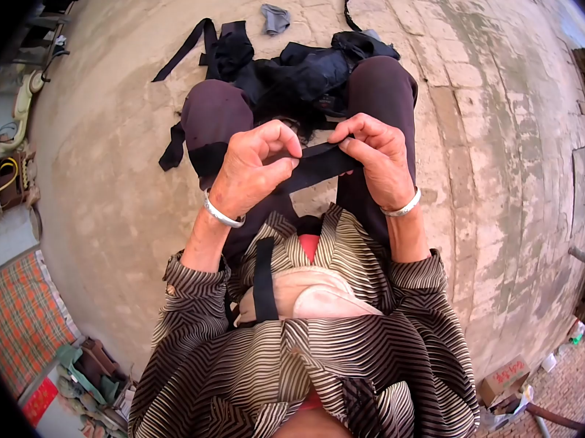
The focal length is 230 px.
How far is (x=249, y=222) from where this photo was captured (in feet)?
1.249

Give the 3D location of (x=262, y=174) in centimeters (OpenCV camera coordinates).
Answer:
(-3.0, -4.3, 21.7)

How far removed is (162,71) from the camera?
722 mm

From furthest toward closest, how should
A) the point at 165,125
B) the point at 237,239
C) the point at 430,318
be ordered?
the point at 165,125, the point at 237,239, the point at 430,318

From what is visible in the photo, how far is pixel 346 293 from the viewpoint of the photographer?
0.990ft

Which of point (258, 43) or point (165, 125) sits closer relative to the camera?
point (258, 43)

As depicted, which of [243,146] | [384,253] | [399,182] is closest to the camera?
[243,146]

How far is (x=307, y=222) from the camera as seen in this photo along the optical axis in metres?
0.415

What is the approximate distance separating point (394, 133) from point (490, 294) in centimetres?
123.0

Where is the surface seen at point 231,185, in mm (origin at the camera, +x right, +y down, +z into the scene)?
(-61, -33, 217)

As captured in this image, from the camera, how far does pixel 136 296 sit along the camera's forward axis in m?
1.068

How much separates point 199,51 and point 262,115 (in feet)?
1.572

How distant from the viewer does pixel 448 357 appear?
16.4 cm

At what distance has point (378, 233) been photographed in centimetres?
34.7

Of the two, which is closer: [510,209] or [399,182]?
[399,182]

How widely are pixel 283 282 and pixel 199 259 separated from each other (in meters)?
0.125

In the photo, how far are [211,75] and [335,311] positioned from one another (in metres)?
0.843

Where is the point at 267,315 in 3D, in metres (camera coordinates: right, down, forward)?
(-0.036, 0.134, 0.293)

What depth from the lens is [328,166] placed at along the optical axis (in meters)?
0.253

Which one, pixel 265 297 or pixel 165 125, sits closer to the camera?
pixel 265 297

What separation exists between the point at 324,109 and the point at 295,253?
1.636 ft

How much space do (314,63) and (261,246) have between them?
513 mm

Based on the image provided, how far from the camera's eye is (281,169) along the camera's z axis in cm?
22.7
